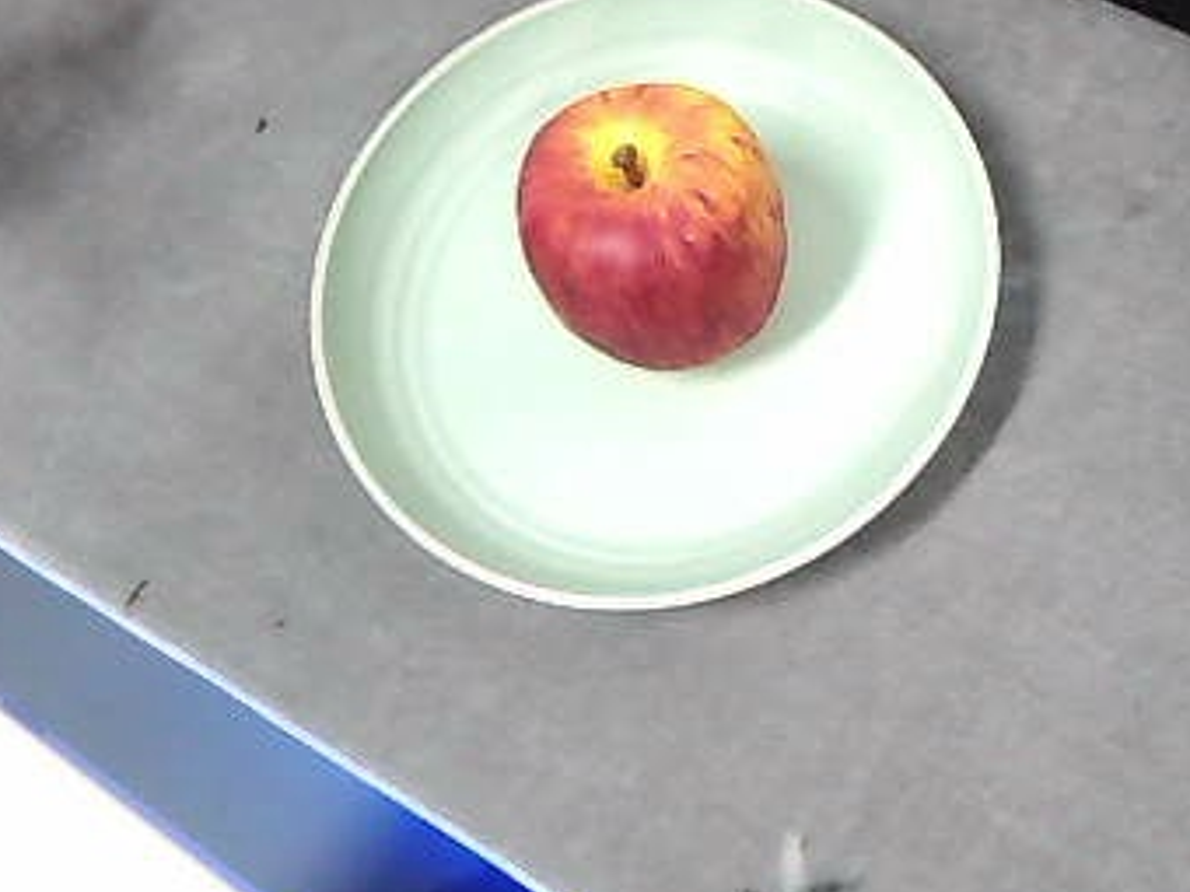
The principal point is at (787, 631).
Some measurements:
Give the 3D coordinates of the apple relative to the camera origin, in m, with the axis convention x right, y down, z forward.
(-0.035, -0.103, 0.399)
